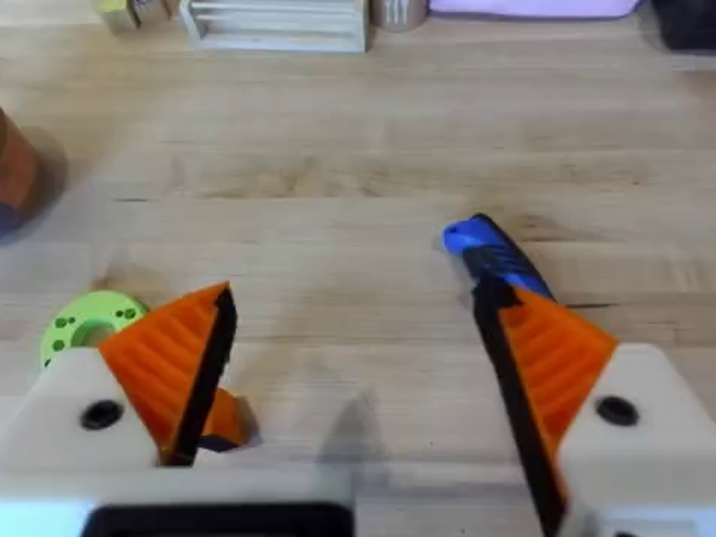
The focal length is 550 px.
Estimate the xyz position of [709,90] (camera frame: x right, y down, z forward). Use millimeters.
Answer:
(331, -168, 521)

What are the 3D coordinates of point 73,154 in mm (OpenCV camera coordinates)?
(-282, -113, 532)

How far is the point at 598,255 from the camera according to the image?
463 millimetres

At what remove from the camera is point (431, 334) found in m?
0.44

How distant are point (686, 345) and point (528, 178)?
185 millimetres

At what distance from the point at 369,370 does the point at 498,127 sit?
261 mm

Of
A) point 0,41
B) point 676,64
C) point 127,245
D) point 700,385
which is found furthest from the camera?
point 0,41

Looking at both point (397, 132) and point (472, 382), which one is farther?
point (397, 132)

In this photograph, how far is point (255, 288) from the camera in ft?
1.53

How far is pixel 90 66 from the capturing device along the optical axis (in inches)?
22.74

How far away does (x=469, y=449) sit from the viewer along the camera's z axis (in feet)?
1.34

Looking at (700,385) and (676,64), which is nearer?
(700,385)

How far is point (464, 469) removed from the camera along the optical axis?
405 millimetres

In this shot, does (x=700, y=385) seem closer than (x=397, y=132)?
Yes

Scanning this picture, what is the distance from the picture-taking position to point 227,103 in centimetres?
54.7

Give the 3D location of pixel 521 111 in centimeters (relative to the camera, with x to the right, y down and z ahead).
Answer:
(15.5, -15.0, 52.3)

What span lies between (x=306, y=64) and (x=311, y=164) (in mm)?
123

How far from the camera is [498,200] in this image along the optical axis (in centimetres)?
48.8

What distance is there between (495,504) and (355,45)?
442 millimetres

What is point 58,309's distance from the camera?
1.540ft

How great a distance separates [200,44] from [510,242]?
38.8 cm

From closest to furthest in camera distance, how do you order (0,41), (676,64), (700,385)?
(700,385) → (676,64) → (0,41)

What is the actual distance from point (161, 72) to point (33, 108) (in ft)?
0.45
